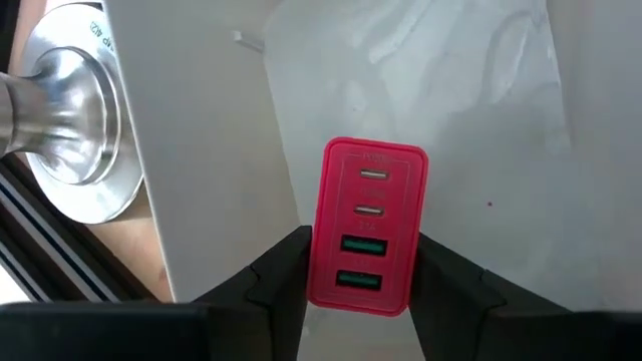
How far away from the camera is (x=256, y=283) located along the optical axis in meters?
0.066

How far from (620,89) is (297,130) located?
13.3 centimetres

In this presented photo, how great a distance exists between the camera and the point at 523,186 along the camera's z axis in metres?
0.132

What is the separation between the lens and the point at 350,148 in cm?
8.4

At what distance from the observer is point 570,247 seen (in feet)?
0.422

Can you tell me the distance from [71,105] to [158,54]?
0.091m

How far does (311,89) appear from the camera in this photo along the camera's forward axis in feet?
0.534

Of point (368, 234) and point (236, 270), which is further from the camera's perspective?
point (236, 270)

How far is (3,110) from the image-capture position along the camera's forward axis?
0.472ft

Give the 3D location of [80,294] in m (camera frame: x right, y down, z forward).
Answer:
(-0.188, 0.085, 0.248)

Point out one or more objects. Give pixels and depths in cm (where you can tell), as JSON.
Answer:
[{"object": "red USB charger block", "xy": [366, 217], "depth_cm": 8.5}, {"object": "clear tray", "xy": [482, 110]}]

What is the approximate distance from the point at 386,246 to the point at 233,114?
95mm

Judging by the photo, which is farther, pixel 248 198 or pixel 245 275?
pixel 248 198

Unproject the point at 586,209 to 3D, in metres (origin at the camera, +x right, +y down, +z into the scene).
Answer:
(0.103, 0.010, 0.126)

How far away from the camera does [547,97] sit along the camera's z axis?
12.6cm

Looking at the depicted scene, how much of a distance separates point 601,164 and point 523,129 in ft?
0.100

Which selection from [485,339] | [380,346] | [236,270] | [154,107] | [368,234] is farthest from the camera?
[380,346]

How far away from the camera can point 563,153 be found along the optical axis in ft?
0.414
